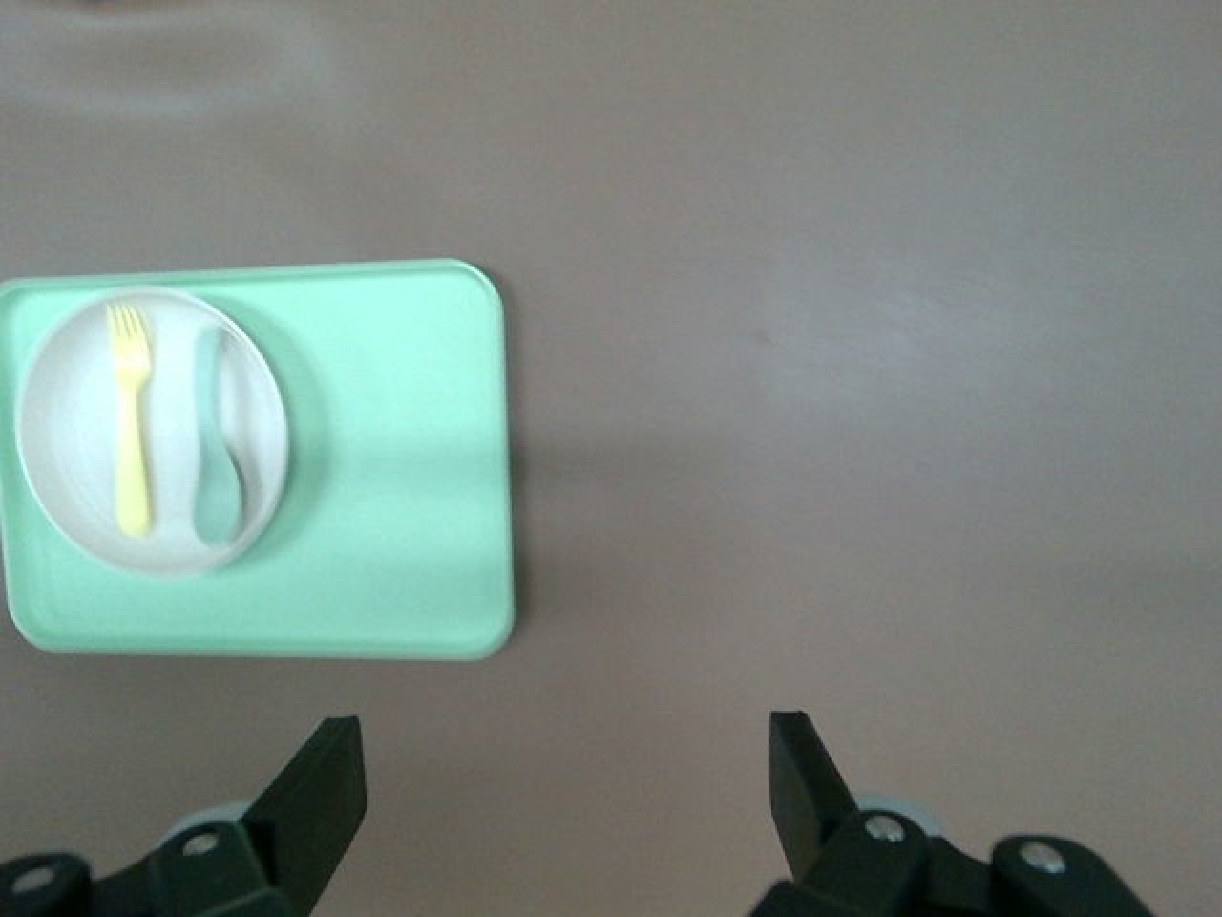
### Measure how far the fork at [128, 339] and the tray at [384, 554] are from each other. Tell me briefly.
Estimated: 0.232 m.

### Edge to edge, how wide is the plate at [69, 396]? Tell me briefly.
roughly 0.189 m

